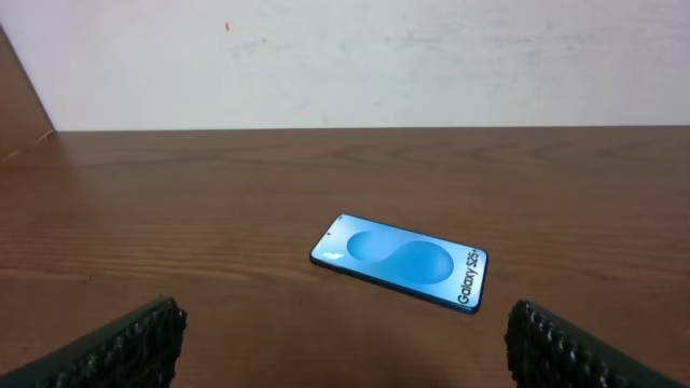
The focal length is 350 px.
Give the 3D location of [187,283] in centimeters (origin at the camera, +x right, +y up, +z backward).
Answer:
(-14.5, -8.1, -31.5)

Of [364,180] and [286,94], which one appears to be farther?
[286,94]

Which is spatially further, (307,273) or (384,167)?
(384,167)

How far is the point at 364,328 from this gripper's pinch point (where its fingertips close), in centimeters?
19.2

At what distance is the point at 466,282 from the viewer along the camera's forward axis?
0.302m

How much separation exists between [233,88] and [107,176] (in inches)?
8.89

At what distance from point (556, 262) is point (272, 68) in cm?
46.8

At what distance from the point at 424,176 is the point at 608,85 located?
367mm

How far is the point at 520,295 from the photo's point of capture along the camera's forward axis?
29.5 centimetres

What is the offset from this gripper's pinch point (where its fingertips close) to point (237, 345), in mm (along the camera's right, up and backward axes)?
(-82, -80, -167)

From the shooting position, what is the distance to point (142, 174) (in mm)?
484

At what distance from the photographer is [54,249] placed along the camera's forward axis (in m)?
0.356

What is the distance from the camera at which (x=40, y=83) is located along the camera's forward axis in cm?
57.3

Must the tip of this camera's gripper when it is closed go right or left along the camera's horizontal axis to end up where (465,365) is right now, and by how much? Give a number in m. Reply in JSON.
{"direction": "right", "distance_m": 0.084}

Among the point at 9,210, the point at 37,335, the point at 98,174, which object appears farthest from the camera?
the point at 98,174

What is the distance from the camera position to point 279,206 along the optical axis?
413 millimetres

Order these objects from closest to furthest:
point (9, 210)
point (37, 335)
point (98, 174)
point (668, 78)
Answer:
point (37, 335), point (9, 210), point (98, 174), point (668, 78)

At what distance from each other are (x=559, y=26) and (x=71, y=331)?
0.684 meters

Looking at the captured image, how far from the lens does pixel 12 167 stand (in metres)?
0.512

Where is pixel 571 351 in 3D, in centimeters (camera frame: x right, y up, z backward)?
(4.4, -3.1, -6.9)

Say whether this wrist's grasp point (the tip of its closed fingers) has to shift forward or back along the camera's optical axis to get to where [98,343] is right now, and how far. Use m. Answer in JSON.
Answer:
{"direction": "back", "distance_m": 0.029}

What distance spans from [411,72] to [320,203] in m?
0.277

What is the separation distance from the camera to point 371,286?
0.308 meters

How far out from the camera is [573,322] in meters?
0.272

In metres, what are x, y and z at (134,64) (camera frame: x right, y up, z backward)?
(-0.340, 0.208, -0.552)

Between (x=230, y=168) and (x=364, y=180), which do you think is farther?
(x=230, y=168)

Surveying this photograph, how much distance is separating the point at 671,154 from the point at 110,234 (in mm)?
743
